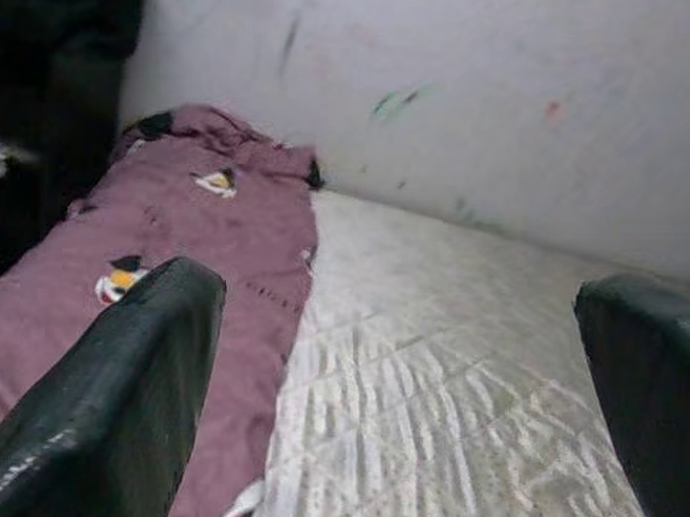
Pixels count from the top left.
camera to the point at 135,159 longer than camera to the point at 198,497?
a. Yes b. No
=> a. Yes
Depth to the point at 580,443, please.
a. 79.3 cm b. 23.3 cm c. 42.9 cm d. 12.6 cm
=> a. 79.3 cm
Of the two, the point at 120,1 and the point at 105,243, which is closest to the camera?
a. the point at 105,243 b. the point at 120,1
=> a. the point at 105,243
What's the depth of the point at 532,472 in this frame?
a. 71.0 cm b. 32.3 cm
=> a. 71.0 cm
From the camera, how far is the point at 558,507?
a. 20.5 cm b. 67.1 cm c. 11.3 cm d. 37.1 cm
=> b. 67.1 cm
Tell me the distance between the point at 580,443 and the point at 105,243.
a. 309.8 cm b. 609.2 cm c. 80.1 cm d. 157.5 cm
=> c. 80.1 cm
